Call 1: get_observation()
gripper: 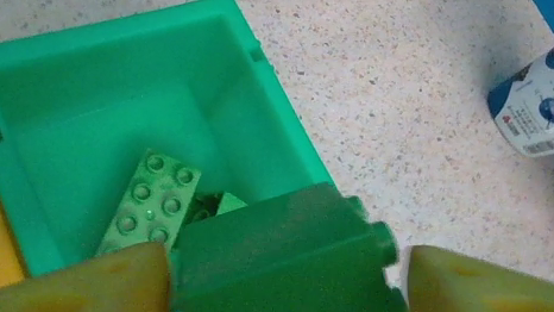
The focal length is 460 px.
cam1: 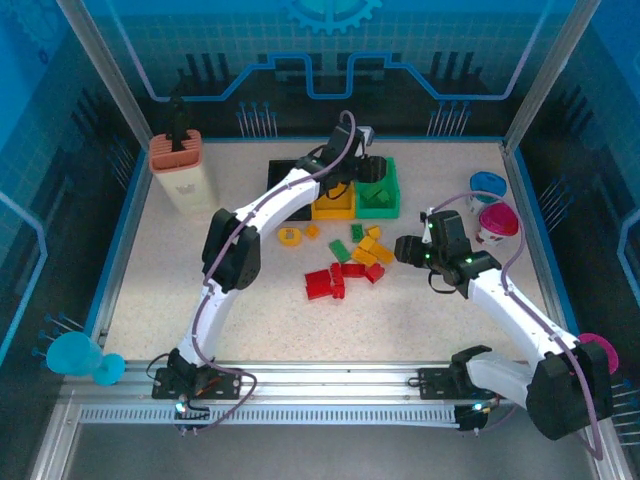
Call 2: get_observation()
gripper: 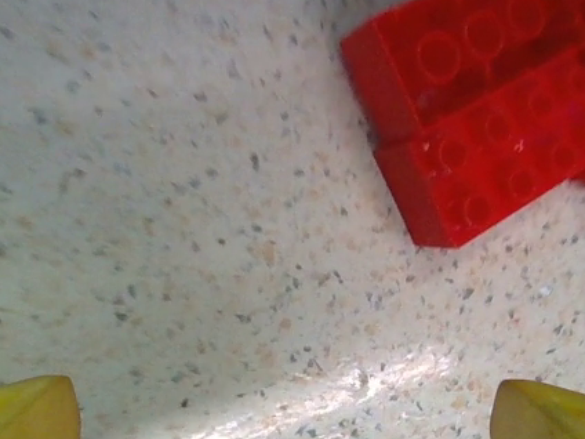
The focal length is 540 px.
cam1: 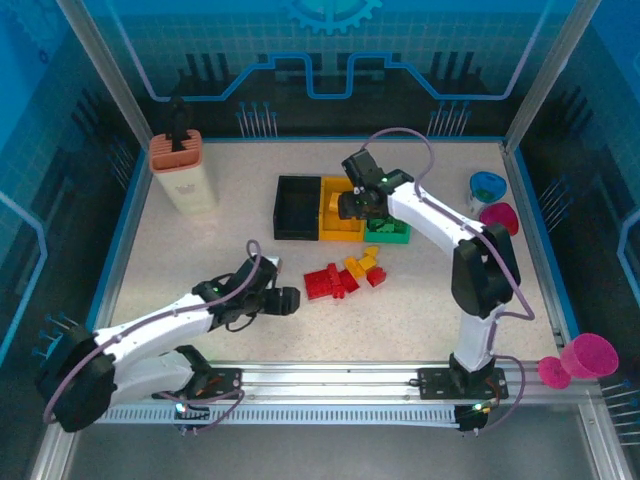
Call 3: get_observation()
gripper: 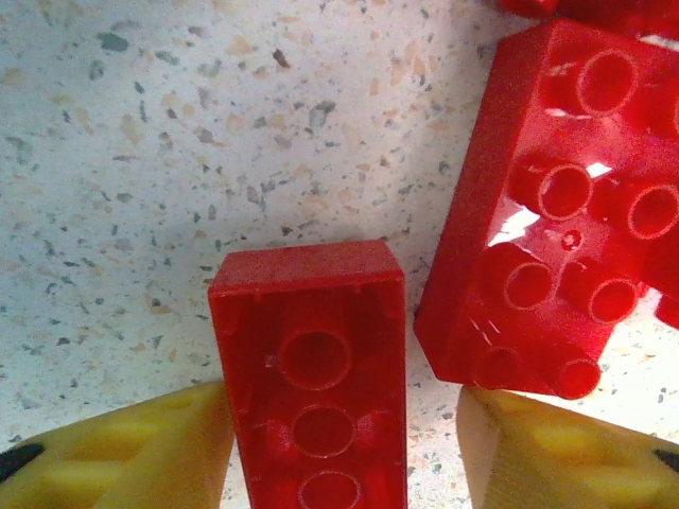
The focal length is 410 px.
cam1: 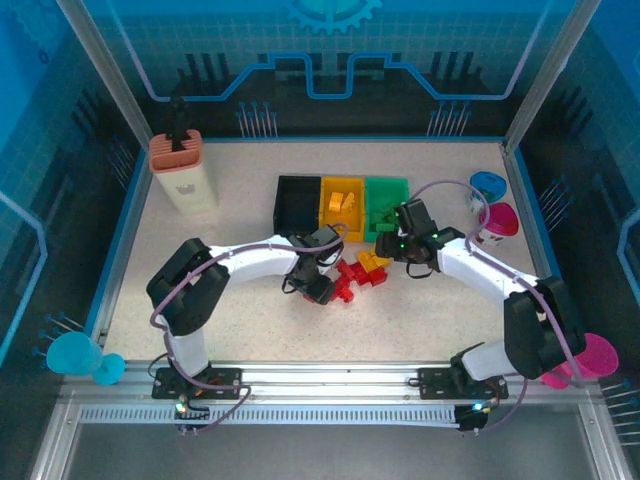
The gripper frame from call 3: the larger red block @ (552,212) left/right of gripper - Right
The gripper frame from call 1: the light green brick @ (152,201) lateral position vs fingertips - Left by 0.066 metres
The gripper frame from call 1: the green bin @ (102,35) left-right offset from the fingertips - Left by 0.077 metres
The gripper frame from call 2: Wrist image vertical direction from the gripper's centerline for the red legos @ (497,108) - Up
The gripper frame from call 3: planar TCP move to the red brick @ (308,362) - Left by 0.006 metres, up by 0.024 metres
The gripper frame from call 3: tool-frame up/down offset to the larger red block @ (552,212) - Up by 0.048 metres
